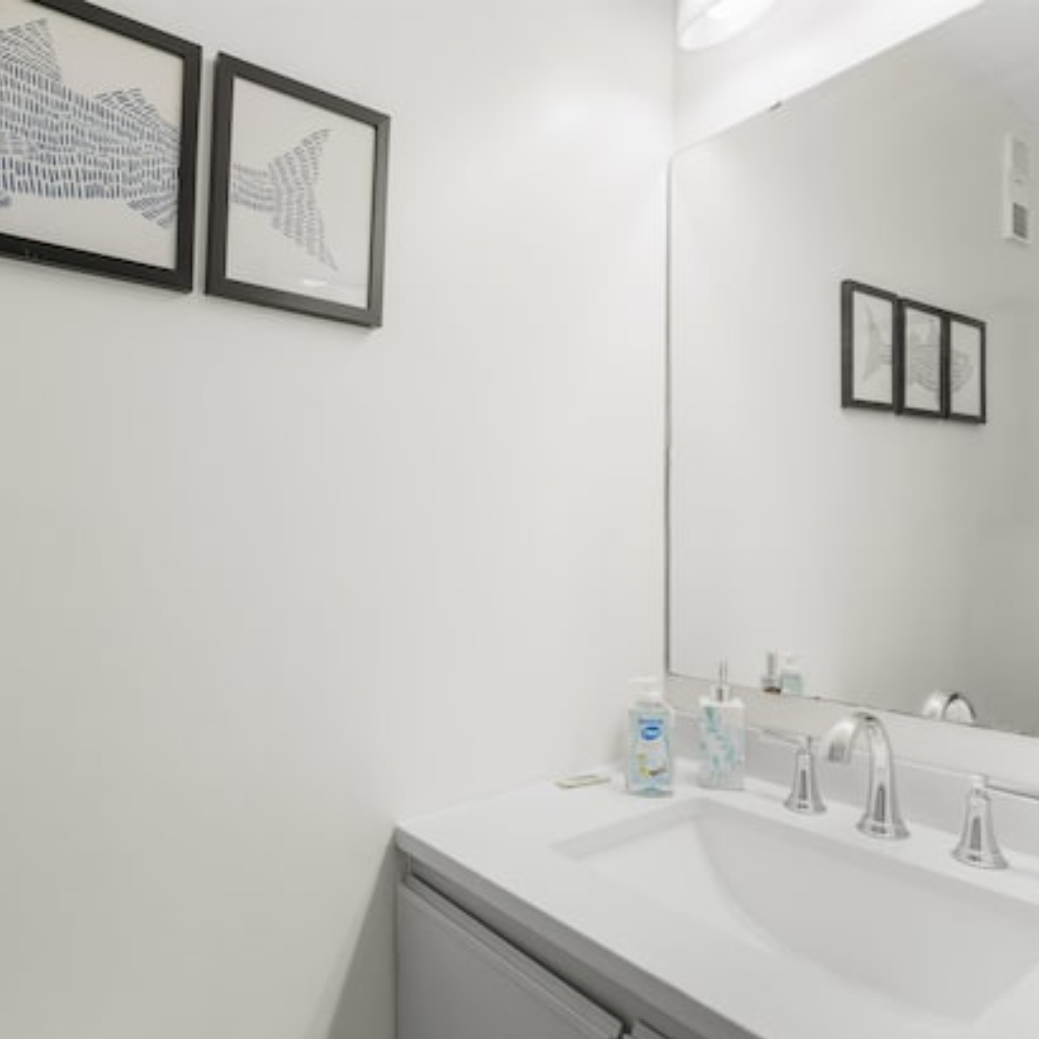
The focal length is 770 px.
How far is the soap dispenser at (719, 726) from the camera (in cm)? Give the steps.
Endpoints: (722, 661), (722, 790)
Real span ~ 21.2 cm
Apparent span = 790 - 661 = 129 px
Distance = focal length * real span / apparent span = 770 * 21.2 / 129 = 126.5 cm
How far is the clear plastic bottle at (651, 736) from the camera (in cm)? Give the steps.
Endpoints: (649, 677), (648, 796)
Real span ~ 19.3 cm
Apparent span = sqrt((649 - 648)**2 + (796 - 677)**2) = 119 px
Distance = focal length * real span / apparent span = 770 * 19.3 / 119 = 124.9 cm
